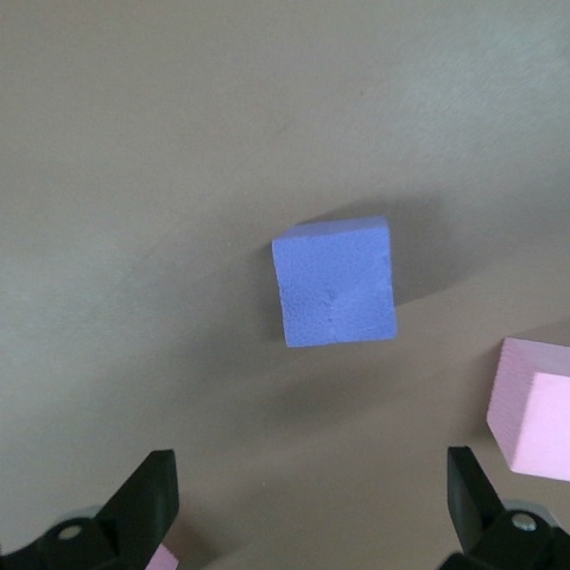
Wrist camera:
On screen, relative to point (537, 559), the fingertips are higher.
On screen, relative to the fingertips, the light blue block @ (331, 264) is higher.
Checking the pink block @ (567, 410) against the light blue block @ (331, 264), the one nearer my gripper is the light blue block.
